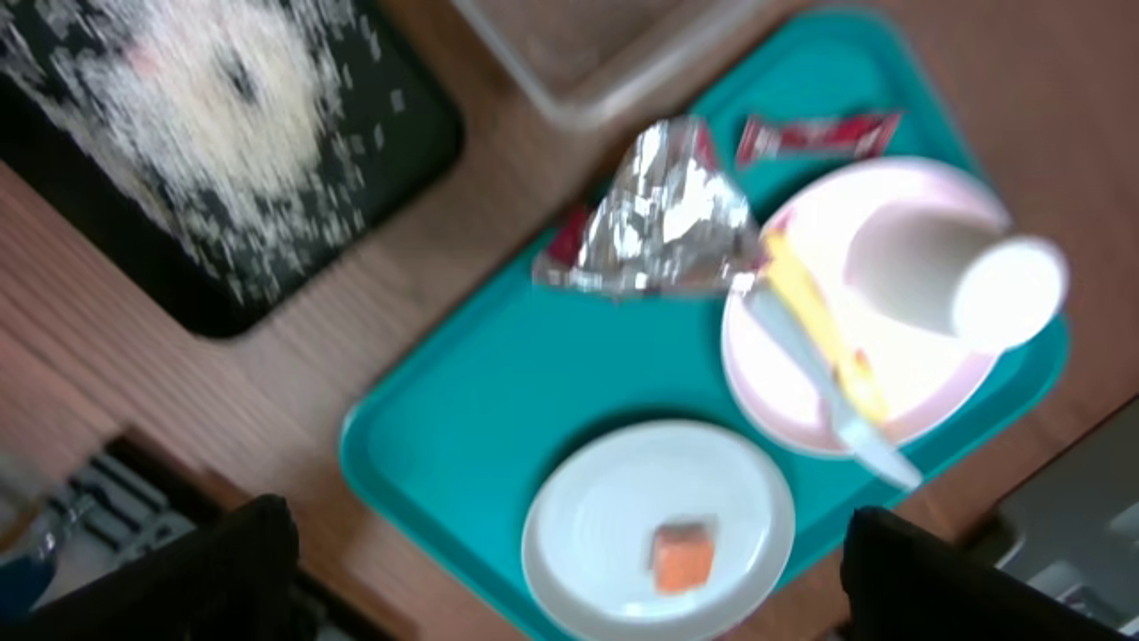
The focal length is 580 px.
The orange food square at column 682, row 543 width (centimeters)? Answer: 4.0 cm
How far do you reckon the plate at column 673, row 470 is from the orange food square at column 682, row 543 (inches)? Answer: 1.9 in
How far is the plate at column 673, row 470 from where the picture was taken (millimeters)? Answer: 390 mm
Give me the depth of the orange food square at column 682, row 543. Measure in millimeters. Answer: 387 mm
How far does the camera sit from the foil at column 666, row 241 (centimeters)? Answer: 31.4 cm
